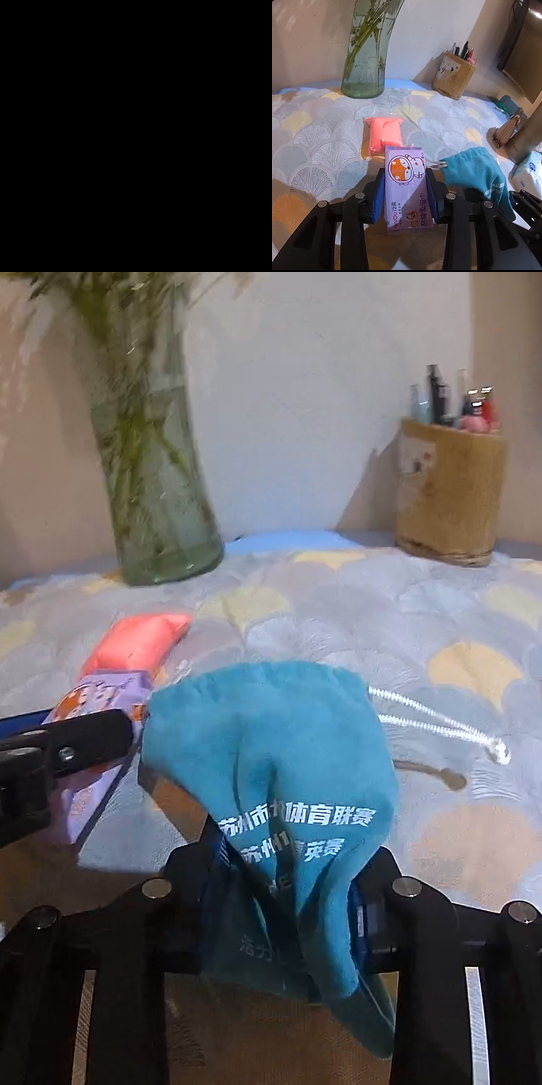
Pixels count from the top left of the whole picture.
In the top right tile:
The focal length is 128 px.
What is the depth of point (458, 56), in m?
0.268
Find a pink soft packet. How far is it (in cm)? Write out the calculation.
Location: (384, 134)
Opposite edges: (370, 136), (400, 134)
Size in pixels = sqrt((400 - 370)**2 + (136 - 134)**2) = 30 px
Actual size ~ 3.7 cm
Distance = focal length * actual size / size in pixels = 128 * 3.7 / 30 = 15.8 cm
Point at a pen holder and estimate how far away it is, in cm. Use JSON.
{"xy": [454, 80], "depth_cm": 29.2}
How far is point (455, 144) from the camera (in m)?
0.212
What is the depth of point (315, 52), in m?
0.181
